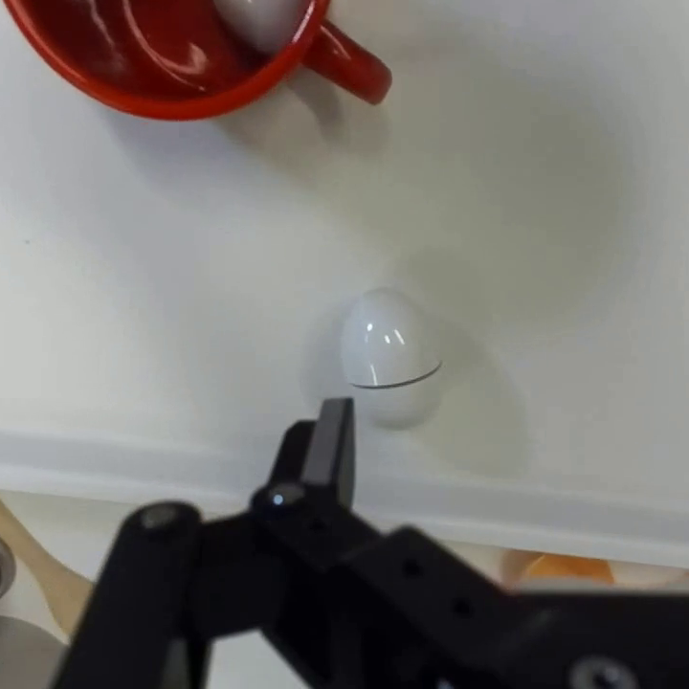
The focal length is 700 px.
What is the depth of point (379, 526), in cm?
29.2
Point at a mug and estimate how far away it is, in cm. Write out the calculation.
Pixel: (168, 106)
Endpoints: (43, 60), (380, 60)
Apparent size = 380 - 43 = 337 px
True size ≈ 9.4 cm
Depth = focal length * true size / apparent size = 700 * 9.4 / 337 = 19.5 cm
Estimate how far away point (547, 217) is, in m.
0.282
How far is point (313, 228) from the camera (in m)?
0.282
